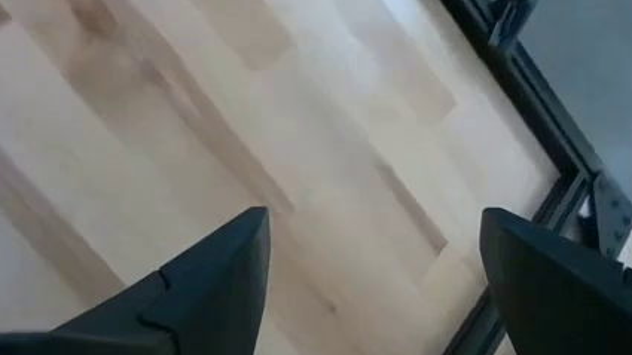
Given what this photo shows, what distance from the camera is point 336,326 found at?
308 millimetres

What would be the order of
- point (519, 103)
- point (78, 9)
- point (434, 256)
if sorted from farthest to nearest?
point (519, 103)
point (434, 256)
point (78, 9)

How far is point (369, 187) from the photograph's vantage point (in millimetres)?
333

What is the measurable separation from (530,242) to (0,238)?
0.24 meters

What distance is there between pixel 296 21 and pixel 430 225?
17.3cm

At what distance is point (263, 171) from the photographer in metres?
0.30

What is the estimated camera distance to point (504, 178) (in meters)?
0.39

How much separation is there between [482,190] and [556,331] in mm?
313

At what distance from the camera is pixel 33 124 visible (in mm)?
253

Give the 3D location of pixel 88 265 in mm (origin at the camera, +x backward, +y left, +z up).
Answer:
(-255, 115, -44)

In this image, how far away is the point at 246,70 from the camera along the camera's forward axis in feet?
1.01

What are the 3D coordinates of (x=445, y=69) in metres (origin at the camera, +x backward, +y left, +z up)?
(-0.381, -0.105, 0.088)

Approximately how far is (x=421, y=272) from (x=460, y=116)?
12.8cm

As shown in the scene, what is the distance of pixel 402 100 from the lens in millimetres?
357

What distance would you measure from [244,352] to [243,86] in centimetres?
23.6

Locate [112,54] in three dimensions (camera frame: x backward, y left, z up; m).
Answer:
(-0.275, 0.114, 0.070)

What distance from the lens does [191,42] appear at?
29.5 centimetres

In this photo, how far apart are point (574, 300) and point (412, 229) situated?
0.897ft

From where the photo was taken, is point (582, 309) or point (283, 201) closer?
point (582, 309)

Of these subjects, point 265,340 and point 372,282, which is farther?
point 372,282

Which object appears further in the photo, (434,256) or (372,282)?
(434,256)

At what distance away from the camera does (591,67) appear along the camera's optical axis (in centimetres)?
191.5

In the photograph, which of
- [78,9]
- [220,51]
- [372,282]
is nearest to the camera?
[78,9]
